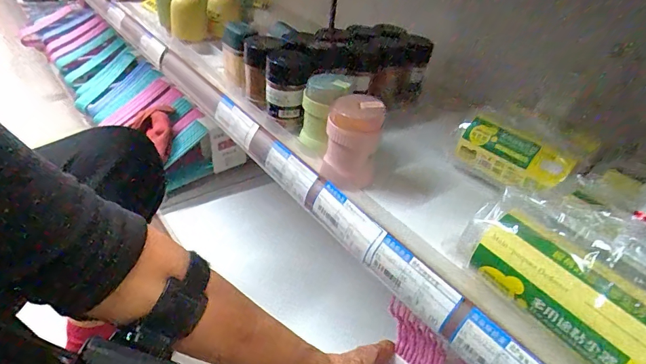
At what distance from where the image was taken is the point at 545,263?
26.4cm

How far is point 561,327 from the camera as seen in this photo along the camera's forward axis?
0.837ft

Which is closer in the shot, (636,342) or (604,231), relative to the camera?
(636,342)

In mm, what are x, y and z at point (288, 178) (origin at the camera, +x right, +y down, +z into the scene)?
(-38, -4, 439)

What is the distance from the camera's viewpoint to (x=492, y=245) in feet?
0.943

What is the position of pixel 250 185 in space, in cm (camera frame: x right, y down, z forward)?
(-15.1, 0.8, 83.8)

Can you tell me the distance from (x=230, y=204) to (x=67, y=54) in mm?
835

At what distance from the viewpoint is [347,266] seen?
722 mm

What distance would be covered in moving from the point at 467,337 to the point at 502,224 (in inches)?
3.46

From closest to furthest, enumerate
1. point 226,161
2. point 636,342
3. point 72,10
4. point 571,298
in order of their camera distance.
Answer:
point 636,342, point 571,298, point 226,161, point 72,10

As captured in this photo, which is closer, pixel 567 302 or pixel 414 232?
pixel 567 302

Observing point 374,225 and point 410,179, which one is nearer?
point 374,225

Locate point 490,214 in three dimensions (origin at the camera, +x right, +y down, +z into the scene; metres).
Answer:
(0.124, 0.024, 0.294)

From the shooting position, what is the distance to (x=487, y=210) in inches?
11.68

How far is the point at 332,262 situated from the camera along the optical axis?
736 mm

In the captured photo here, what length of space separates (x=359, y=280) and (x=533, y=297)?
0.457m

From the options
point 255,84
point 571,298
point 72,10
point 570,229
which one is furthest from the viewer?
point 72,10

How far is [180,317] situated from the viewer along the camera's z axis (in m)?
0.311

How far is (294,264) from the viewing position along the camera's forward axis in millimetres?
758

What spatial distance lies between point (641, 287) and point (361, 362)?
9.98 inches

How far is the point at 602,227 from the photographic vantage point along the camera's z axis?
26.4cm

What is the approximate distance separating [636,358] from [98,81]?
1.256 meters

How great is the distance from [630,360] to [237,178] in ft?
2.400
